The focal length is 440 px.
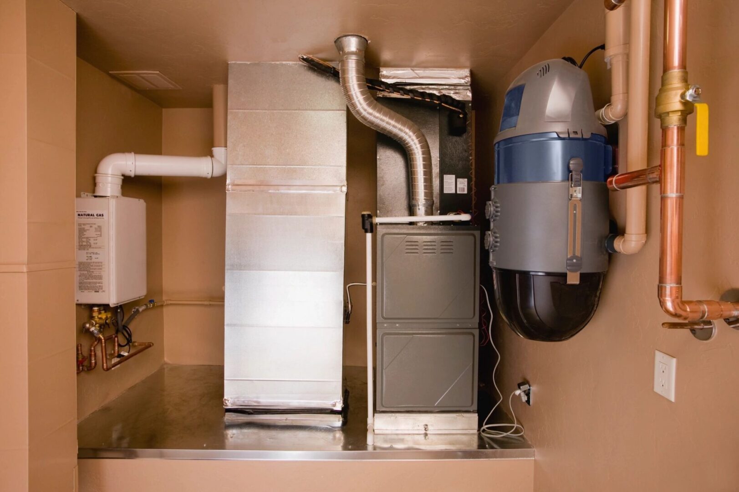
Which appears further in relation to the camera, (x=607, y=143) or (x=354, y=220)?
(x=354, y=220)

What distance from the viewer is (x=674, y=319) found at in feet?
4.40

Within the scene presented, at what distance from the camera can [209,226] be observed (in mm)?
3738

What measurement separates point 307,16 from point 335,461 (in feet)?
7.31

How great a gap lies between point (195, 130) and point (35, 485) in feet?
9.04

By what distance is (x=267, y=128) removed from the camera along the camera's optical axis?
2.66 meters

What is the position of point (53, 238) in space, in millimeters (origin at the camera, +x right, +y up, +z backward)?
(-1406, 31, -1952)

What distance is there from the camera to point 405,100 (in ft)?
8.93

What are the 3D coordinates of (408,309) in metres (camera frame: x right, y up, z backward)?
(0.21, -0.34, -2.36)

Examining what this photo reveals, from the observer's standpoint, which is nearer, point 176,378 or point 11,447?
point 11,447

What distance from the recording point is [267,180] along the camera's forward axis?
8.74 feet

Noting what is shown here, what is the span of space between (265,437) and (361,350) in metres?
1.31

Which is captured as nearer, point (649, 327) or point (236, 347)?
point (649, 327)

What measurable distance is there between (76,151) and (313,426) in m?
2.13

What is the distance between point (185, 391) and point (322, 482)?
142 centimetres

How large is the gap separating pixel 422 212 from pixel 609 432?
54.4 inches

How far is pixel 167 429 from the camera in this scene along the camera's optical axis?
2514mm

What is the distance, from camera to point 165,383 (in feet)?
10.9

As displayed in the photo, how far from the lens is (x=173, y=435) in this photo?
2445 mm

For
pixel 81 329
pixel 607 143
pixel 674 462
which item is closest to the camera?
pixel 674 462

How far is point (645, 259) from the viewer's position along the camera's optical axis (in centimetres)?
142

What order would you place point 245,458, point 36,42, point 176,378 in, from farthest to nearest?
point 176,378, point 245,458, point 36,42

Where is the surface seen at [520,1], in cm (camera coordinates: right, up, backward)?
(68, 110, -198)
